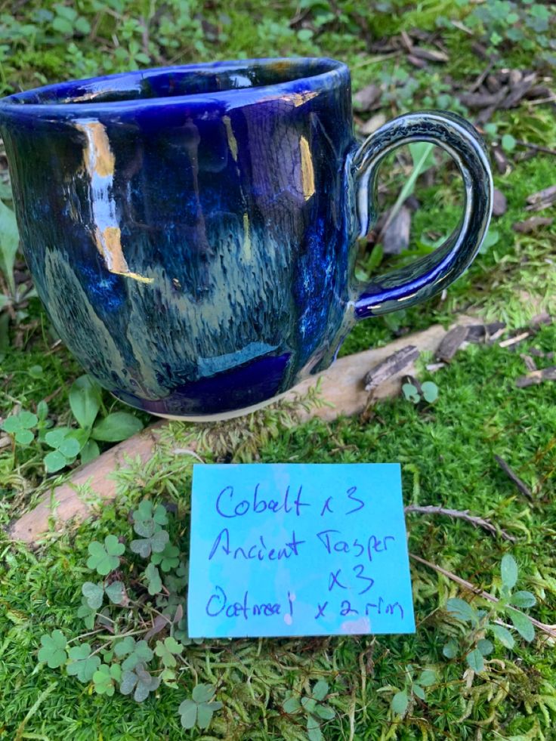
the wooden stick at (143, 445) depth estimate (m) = 0.33
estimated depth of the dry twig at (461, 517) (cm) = 32
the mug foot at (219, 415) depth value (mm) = 314
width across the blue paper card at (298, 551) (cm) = 8
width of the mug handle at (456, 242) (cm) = 4
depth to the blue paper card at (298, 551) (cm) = 31
